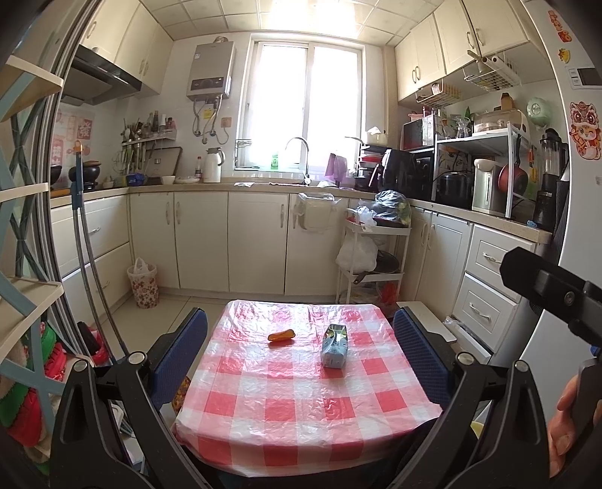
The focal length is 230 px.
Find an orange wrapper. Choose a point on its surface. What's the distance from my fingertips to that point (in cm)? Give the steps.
Where the fingertips would meet: pixel (298, 304), depth ≈ 13.1 cm
Orange wrapper: pixel (281, 336), depth ≈ 55.2 cm
Ahead = object depth - fingertip depth = 55.2 - 13.1 = 42.1 cm
Right of the fingertips ≈ -4.4 cm
Down from the fingertips ≈ 19.8 cm
Total distance = √(ahead² + right² + down²) = √(42.1² + (-4.4)² + 19.8²) = 46.7 cm
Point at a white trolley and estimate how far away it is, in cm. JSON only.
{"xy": [383, 277], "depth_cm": 126.6}
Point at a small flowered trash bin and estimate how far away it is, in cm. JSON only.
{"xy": [144, 281], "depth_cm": 122.0}
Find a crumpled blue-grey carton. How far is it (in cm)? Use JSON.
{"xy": [334, 345], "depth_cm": 48.9}
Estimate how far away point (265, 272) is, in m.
1.477
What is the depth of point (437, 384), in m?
0.063
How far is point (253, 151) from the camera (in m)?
1.851
